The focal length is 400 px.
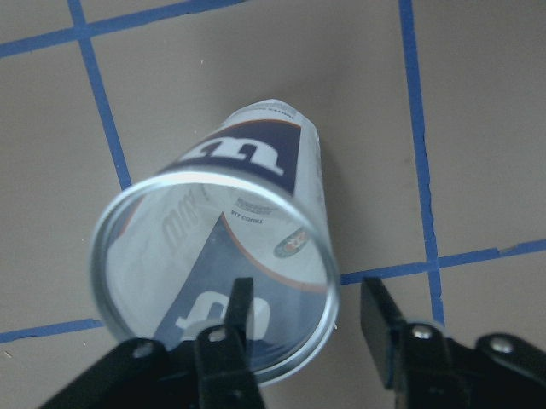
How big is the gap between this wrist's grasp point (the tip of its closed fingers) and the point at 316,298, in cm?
1.3

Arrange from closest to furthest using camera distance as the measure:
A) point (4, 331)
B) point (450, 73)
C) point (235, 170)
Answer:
point (235, 170) → point (450, 73) → point (4, 331)

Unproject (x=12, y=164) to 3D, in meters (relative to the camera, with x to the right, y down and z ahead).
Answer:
(-0.220, -0.032, 0.326)

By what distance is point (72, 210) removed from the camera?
0.334 metres

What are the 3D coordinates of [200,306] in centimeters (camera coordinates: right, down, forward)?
(-3.5, 4.5, 17.3)

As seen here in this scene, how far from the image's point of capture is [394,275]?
34.1 centimetres

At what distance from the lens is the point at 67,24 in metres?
0.301

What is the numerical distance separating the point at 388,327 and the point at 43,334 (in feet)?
1.167

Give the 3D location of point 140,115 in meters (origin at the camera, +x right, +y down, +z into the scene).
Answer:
(-0.110, -0.069, 0.315)

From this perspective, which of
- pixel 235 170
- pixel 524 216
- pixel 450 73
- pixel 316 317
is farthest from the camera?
pixel 524 216

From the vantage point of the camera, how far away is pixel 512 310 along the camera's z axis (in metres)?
0.347

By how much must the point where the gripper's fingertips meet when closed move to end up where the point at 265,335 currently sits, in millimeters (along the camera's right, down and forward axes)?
(-17, 14, 1)

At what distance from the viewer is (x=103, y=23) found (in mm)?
300

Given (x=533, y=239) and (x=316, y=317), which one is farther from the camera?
(x=533, y=239)

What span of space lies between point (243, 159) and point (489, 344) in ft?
0.308

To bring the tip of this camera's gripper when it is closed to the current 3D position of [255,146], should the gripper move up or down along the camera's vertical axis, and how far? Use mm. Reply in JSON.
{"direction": "up", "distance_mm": 61}

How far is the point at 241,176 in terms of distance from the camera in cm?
12.7

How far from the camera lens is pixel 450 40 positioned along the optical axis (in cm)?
29.8

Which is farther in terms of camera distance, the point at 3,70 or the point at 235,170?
the point at 3,70

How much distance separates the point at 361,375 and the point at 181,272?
0.819 ft

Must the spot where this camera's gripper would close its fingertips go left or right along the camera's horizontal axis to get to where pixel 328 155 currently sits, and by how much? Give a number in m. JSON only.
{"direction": "right", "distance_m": 0.028}

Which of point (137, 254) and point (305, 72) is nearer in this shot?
point (137, 254)

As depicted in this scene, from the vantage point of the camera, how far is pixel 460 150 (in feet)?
1.037

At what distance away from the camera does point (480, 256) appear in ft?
1.103

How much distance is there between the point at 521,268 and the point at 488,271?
2.8 centimetres

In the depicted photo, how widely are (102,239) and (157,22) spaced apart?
0.214 m

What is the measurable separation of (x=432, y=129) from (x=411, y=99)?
0.029 meters
